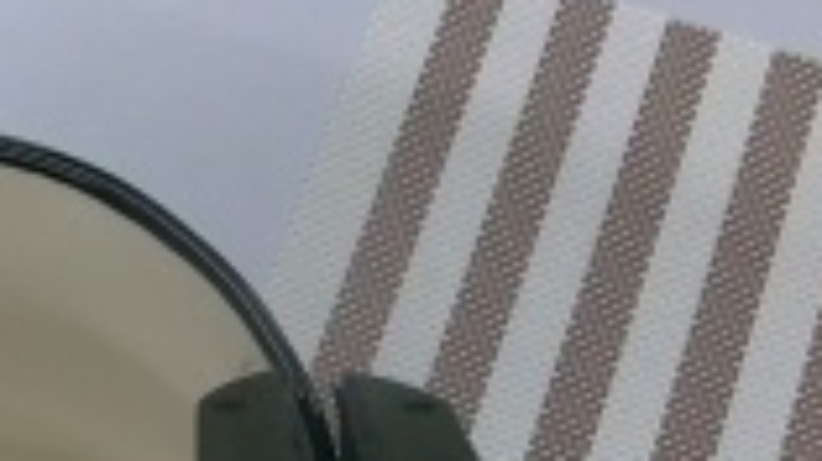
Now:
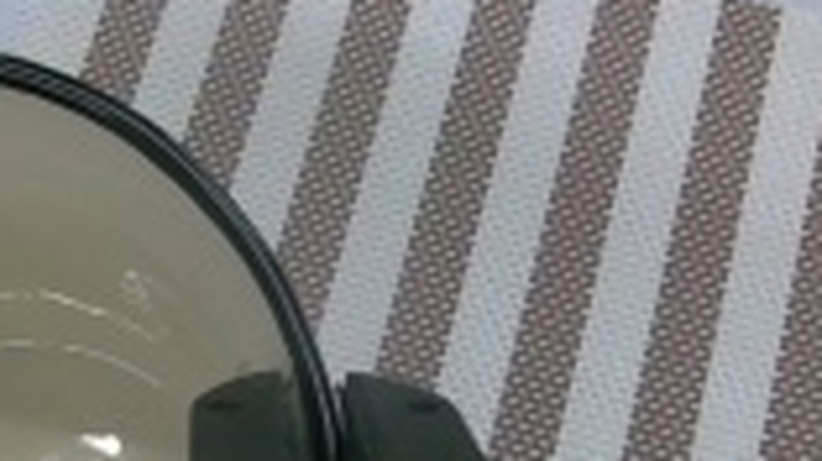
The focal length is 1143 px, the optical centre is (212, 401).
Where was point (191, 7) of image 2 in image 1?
[490, 101]
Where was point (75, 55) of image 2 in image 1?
[384, 139]
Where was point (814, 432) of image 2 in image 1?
out of view
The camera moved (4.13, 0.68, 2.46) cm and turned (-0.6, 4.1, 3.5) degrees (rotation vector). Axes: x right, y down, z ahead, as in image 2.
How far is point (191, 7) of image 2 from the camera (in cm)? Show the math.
Match in image 1: (490, 101)
Lens distortion: small
With the camera's turn undone = (490, 101) rotated by (0.6, -4.1, -3.5) degrees = (387, 79)
Shift in x = 387 - 191 = 196 px
Pixels from centre = 387 - 212 = 175 px
Depth = (focal length × move right - pixels from centre × move ahead) / shift = (1143 × 4.13 - 175 × 2.46) / 196 = (4720.59 - 430.5) / 196 = 4290.09 / 196 = 21.9 cm
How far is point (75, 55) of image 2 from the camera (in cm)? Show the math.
Match in image 1: (384, 139)
Lens distortion: small
With the camera's turn undone = (384, 139) rotated by (0.6, -4.1, -3.5) degrees = (285, 121)
Shift in x = 285 - 75 = 210 px
Pixels from centre = 285 - 212 = 73 px
Depth = (focal length × move right - pixels from centre × move ahead) / shift = (1143 × 4.13 - 73 × 2.46) / 210 = (4720.59 - 179.58) / 210 = 4541.01 / 210 = 21.6 cm
